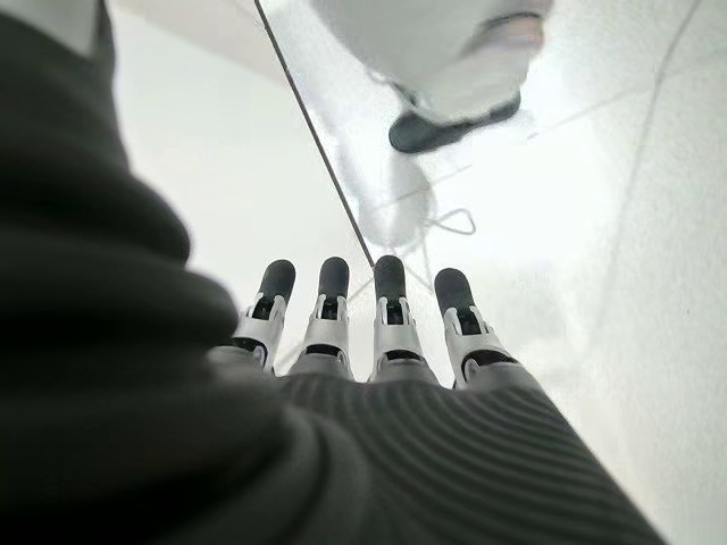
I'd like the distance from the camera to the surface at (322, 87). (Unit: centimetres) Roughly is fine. 55cm.
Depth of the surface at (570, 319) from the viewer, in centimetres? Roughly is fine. 50cm.
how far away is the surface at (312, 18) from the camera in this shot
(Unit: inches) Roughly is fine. 21in.
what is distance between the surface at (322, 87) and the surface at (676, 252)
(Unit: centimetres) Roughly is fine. 56cm.
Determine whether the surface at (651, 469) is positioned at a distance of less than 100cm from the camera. Yes.
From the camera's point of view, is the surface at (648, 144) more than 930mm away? No.
